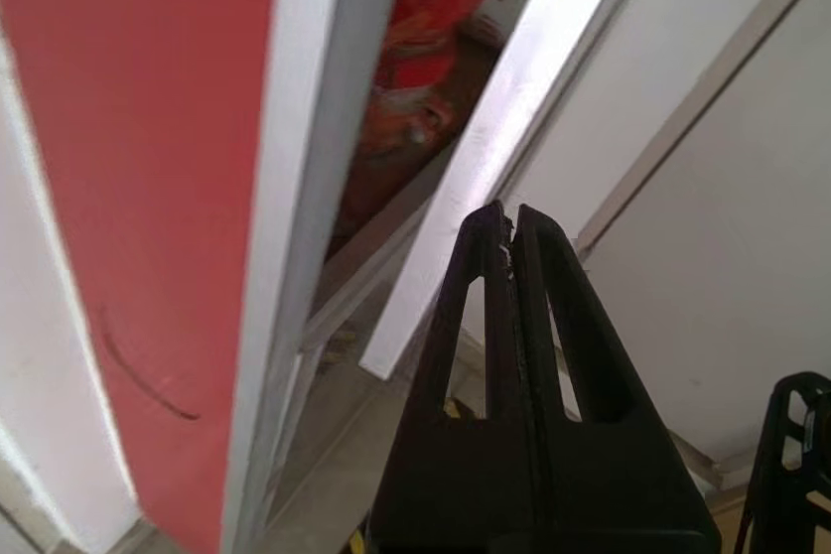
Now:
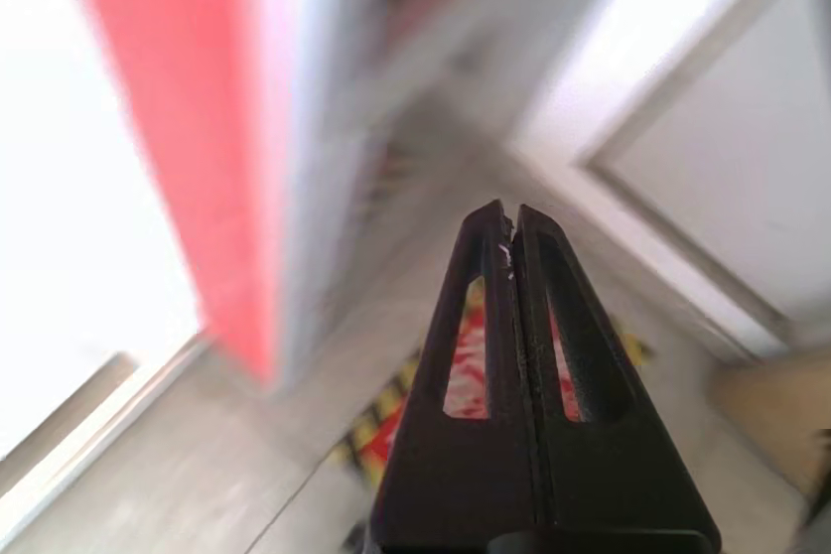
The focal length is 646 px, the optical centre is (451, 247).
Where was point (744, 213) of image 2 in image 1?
[662, 366]
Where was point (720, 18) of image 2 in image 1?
[615, 204]
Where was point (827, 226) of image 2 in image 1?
[735, 375]
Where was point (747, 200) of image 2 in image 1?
[662, 354]
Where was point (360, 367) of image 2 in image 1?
[308, 543]
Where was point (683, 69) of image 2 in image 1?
[591, 245]
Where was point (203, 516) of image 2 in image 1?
out of view
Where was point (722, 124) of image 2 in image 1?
[631, 289]
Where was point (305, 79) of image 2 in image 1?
[267, 325]
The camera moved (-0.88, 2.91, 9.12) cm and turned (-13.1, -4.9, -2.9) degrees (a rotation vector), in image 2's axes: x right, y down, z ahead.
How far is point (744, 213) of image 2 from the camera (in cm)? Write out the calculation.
Same point in image 1: (662, 366)
Lens distortion: small
Corrected for the turn = (662, 366) rotated by (13.1, 4.9, 2.9) degrees = (718, 230)
Disparity in x = 718 - 744 = -26 px
Pixels from centre = 718 - 451 = 267 px
Depth = (focal length * move right - pixels from centre * move ahead) / disparity = (646 * (-0.88) - 267 * 9.12) / (-26) = (-568.48 - 2435.04) / (-26) = -3003.52 / (-26) = 115.5 cm
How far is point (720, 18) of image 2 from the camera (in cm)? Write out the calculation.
Same point in image 1: (615, 204)
Lens distortion: small
Corrected for the turn = (615, 204) rotated by (13.1, 4.9, 2.9) degrees = (690, 58)
Disparity in y = 58 - 18 = 40 px
Pixels from centre = 58 - 247 = -189 px
Depth = (focal length * move down - pixels from centre * move ahead) / disparity = (646 * 2.91 - (-189) * 9.12) / 40 = (1879.86 - (-1723.68)) / 40 = 3603.54 / 40 = 90.1 cm
